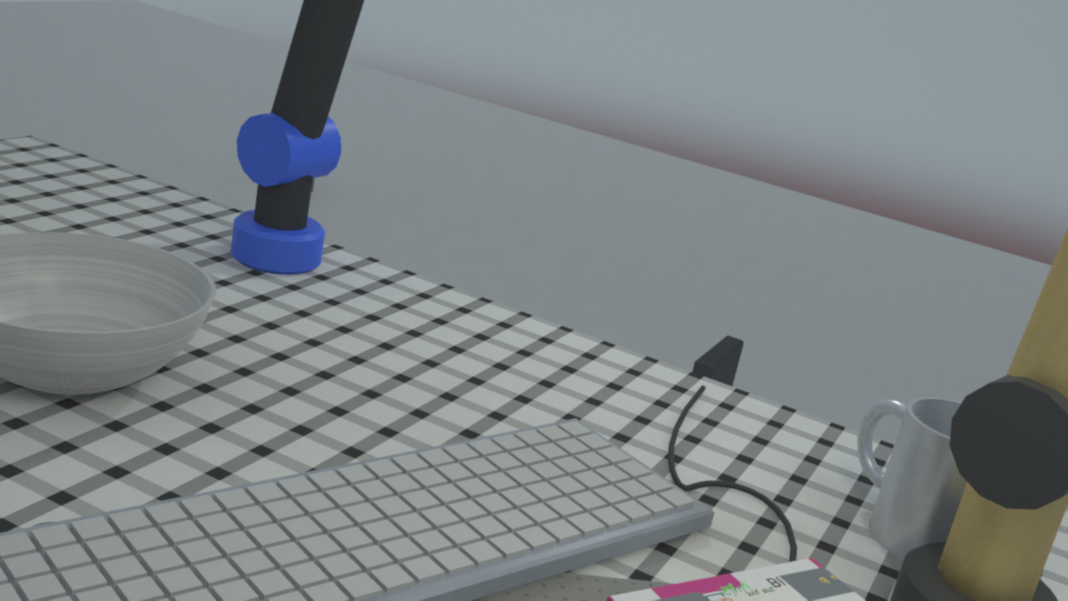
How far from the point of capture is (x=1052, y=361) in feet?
2.031

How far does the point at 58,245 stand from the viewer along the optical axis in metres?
0.843

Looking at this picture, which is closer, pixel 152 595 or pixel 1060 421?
pixel 152 595

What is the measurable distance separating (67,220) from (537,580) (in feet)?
1.982

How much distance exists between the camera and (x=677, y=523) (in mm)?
725

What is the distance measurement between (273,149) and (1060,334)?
0.624m

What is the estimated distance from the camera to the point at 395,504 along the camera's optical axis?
674 mm

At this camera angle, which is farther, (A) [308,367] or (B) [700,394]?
(B) [700,394]

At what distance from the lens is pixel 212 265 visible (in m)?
1.017

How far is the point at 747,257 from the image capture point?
4.005 meters

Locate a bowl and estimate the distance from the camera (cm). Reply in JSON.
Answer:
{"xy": [93, 301], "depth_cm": 84.7}

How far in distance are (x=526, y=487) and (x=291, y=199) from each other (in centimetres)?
40.8

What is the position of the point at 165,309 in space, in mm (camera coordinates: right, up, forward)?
(-253, -6, 838)

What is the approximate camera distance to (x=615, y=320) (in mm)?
3194

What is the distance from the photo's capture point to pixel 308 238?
1.027m

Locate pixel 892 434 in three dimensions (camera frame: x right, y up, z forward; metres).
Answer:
(0.829, -0.310, 2.827)

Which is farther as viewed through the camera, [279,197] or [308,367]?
[279,197]

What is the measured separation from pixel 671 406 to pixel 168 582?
1.473 ft
